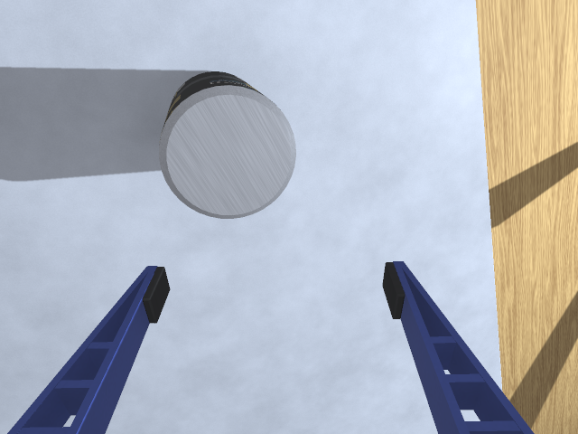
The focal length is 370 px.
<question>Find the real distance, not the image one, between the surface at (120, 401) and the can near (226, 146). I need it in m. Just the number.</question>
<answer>0.333</answer>
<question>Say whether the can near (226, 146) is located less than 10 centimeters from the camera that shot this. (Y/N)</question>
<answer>N</answer>
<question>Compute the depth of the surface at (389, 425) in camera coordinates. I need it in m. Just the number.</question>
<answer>0.520</answer>
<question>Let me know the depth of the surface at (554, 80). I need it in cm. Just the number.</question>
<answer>118.7</answer>
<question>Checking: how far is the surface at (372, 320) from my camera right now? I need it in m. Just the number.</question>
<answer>0.428</answer>
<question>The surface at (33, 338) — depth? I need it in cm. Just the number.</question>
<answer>33.8</answer>
